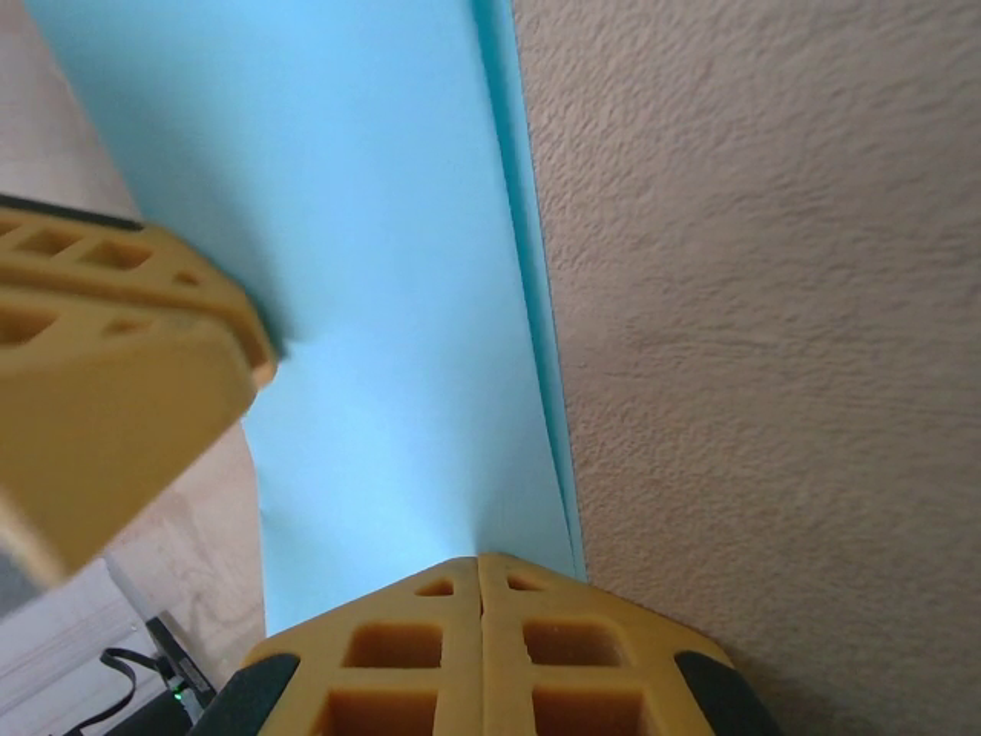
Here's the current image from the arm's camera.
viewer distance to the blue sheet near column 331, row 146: 3 in
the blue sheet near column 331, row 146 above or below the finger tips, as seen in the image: above
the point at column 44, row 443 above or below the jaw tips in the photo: above
